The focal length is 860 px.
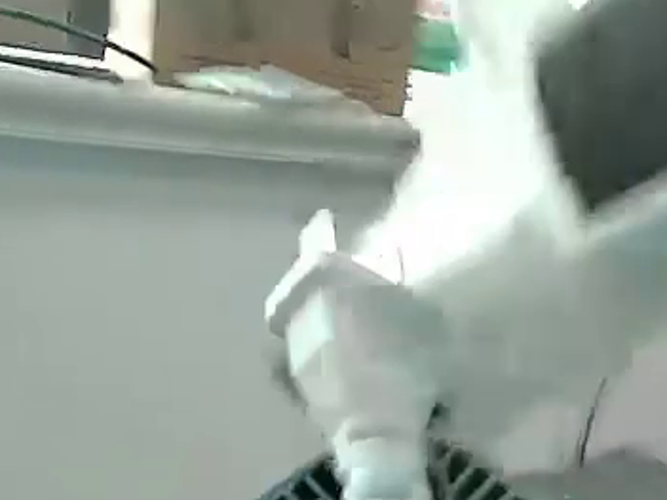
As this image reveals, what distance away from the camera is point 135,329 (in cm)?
48.2

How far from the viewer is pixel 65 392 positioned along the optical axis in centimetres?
46.7

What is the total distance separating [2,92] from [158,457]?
211 mm

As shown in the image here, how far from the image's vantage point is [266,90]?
49.2 centimetres

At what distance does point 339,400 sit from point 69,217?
36.6cm

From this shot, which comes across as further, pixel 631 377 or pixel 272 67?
pixel 631 377

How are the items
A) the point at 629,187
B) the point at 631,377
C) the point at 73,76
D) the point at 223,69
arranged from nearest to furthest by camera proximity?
1. the point at 629,187
2. the point at 73,76
3. the point at 223,69
4. the point at 631,377

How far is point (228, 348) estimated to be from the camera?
1.681ft

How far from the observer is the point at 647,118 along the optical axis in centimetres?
11.9

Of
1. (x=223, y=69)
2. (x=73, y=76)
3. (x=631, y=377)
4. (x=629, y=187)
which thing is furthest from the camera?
(x=631, y=377)

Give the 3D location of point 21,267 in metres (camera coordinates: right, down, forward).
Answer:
(-0.152, 0.009, 0.448)

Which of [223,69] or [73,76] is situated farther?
[223,69]

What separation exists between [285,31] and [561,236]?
1.467ft

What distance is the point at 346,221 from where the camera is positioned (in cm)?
54.4

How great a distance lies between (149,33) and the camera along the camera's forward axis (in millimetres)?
513

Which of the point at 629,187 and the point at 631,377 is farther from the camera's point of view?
the point at 631,377

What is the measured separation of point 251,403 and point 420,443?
0.42m

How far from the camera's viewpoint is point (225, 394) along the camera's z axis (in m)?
0.52

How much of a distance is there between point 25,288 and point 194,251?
88mm

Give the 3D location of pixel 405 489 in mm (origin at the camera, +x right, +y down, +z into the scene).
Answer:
(9, 31, 109)

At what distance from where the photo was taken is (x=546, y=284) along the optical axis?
0.13m

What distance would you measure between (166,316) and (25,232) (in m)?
0.09

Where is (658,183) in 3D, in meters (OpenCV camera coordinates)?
(0.046, -0.010, 0.117)
